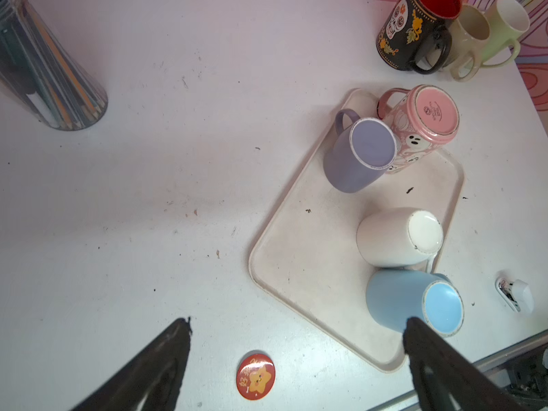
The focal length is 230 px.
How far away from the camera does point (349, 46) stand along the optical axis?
0.45m

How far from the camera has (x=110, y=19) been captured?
15.31 inches

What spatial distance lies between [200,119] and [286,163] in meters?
0.15

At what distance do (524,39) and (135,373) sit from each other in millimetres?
984

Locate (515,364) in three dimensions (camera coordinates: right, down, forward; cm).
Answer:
(40.1, 24.7, 34.6)

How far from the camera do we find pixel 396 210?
0.30 metres

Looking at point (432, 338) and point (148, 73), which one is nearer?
point (432, 338)

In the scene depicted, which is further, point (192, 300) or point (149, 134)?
point (149, 134)

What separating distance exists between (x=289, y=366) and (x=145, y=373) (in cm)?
28.9

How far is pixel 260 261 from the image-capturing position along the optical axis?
333 millimetres

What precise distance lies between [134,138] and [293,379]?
0.38 m

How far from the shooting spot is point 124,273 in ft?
1.02

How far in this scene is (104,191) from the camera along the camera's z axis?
33.0cm

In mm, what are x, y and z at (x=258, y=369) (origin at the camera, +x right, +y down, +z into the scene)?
(-18, 196, 301)

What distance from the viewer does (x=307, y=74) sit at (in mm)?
421

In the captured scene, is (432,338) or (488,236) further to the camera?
(488,236)

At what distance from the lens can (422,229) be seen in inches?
10.47

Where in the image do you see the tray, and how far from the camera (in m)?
(304, 266), 0.339 m
